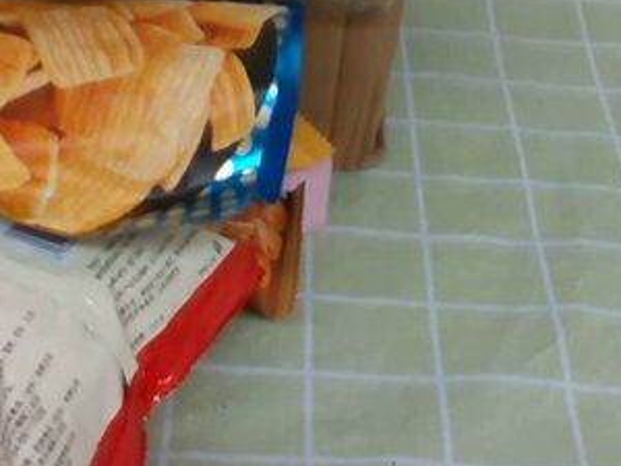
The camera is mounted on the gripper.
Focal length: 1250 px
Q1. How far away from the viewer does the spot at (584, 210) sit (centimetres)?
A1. 55.1 cm

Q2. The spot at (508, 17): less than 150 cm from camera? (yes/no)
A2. yes

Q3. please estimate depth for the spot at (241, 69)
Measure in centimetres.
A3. 40.7 cm

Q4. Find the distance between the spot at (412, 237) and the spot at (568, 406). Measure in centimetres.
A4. 10.3 cm

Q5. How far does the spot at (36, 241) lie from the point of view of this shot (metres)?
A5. 0.386 m

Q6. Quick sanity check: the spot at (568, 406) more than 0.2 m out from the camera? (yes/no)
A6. yes

